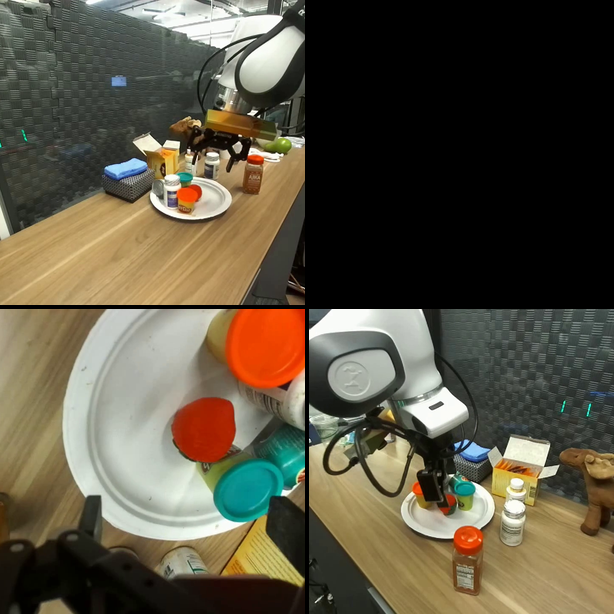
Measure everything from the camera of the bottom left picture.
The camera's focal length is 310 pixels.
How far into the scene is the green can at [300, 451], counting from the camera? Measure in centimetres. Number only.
23.0
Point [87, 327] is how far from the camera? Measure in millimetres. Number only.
196
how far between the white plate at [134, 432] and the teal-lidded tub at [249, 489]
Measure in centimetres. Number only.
9.2
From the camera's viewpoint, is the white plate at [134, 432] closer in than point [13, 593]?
Nope
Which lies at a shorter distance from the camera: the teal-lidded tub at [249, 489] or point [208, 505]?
teal-lidded tub at [249, 489]
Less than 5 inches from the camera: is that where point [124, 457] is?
Nope
